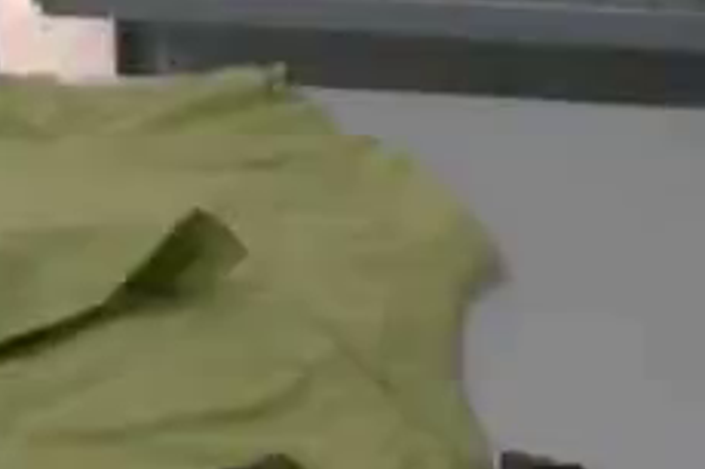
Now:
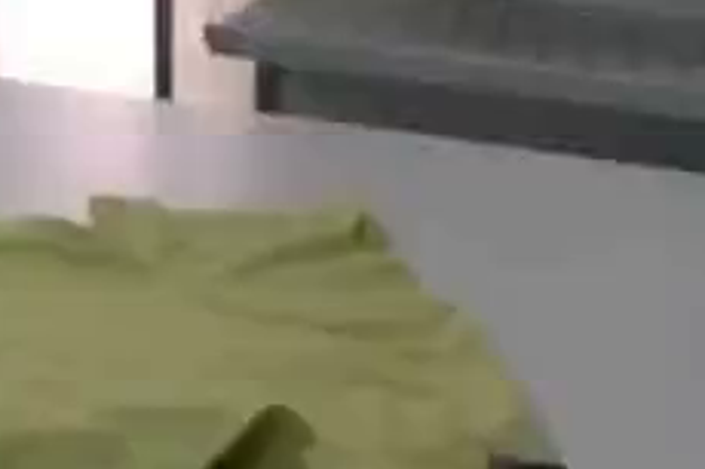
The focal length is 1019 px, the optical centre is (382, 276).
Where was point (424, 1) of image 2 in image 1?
out of view
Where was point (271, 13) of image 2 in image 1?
out of view
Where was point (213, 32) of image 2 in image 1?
out of view
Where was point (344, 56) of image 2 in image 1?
[200, 5]
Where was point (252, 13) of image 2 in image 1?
out of view
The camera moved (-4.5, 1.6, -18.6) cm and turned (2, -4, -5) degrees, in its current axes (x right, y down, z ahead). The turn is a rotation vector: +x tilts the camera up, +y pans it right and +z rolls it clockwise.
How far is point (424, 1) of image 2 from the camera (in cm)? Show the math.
Same point in image 1: out of view, so can't triangulate
Depth ≈ 146.7 cm
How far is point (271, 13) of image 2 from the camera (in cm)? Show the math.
Same point in image 1: out of view, so can't triangulate
Depth ≈ 135.0 cm
